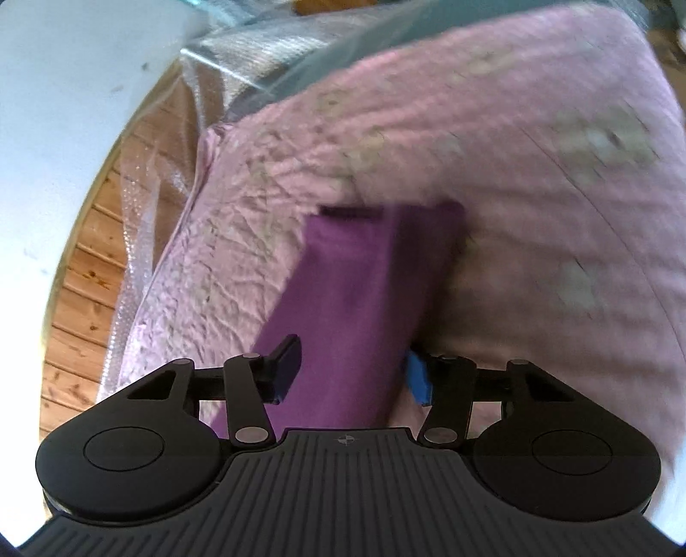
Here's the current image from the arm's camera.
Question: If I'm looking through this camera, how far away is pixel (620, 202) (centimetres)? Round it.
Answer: 10

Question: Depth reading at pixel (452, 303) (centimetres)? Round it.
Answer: 15

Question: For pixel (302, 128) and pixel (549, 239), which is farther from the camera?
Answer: pixel (302, 128)

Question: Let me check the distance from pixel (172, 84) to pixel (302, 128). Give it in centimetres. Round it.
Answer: 46

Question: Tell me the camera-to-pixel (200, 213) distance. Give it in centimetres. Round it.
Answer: 52

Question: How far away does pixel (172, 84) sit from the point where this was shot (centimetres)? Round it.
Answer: 54

